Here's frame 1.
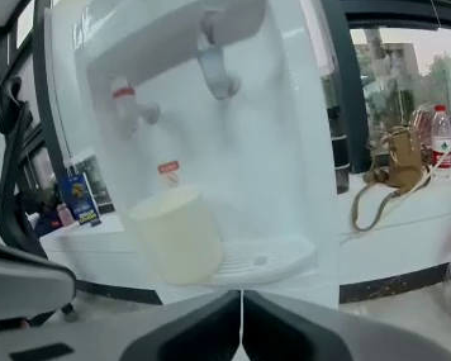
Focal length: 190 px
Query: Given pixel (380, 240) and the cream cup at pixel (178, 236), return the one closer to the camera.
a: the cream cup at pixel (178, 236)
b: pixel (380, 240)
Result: a
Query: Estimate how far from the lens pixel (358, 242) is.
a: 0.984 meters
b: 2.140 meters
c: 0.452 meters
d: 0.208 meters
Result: c
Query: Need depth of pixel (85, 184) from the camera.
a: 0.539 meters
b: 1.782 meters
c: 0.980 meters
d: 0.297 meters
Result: c
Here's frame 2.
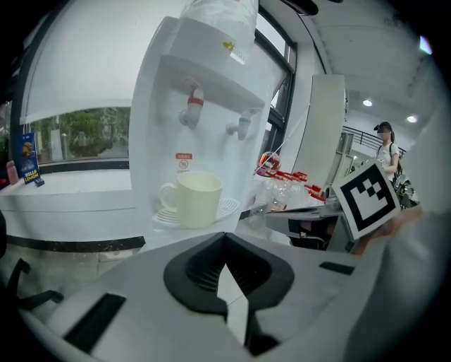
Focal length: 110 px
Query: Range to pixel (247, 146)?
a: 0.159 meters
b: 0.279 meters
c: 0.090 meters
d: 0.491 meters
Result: b
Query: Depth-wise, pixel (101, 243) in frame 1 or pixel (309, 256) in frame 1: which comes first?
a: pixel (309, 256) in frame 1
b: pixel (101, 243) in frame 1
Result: a
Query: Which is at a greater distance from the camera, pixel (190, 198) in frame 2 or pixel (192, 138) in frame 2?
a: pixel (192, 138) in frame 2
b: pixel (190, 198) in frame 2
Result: a
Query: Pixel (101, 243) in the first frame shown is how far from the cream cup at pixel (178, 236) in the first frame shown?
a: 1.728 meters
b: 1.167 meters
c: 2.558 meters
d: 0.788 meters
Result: d
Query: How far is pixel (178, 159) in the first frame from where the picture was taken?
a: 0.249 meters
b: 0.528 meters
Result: a
